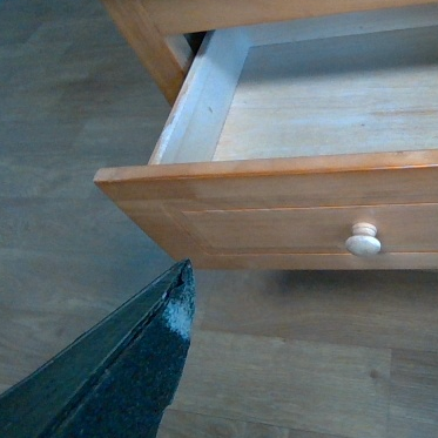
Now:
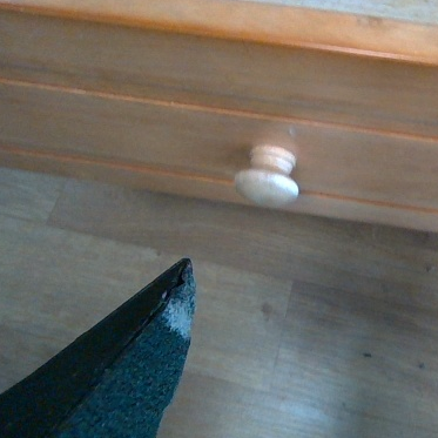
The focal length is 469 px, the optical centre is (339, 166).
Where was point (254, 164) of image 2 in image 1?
[354, 233]
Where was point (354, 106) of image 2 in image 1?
[399, 192]
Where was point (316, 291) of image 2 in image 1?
[411, 355]
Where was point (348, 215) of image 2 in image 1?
[415, 264]
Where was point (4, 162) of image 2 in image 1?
[207, 264]
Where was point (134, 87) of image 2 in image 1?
[294, 202]
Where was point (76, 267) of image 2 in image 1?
[225, 359]
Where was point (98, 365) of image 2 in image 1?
on the gripper
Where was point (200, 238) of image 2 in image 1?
[314, 325]
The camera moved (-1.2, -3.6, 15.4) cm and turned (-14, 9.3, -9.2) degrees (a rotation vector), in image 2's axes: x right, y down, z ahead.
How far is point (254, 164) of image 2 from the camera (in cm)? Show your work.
In image 1: (354, 233)
Lens distortion: small
Without the rotation = (354, 233) rotated by (14, -9.3, 9.2) degrees = (276, 113)
Disparity in y = 113 - 164 = -51 px
Pixels from centre = 113 - 166 = -53 px
Depth = (focal length * move down - pixels from centre * move ahead) / disparity = (469 * (-3.6) - (-53) * 15.4) / (-51) = (-1688.4 - (-816.2)) / (-51) = -872.2 / (-51) = 17.1 cm
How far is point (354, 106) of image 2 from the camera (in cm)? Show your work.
In image 1: (399, 192)
Lens distortion: small
Without the rotation = (399, 192) rotated by (14, -9.3, 9.2) degrees = (327, 80)
Disparity in x = 327 - 354 = -27 px
Pixels from centre = 327 - 339 = -12 px
Depth = (focal length * move right - pixels from centre * move ahead) / disparity = (469 * (-1.2) - (-12) * 15.4) / (-27) = (-562.8 - (-184.8)) / (-27) = -378 / (-27) = 14.0 cm
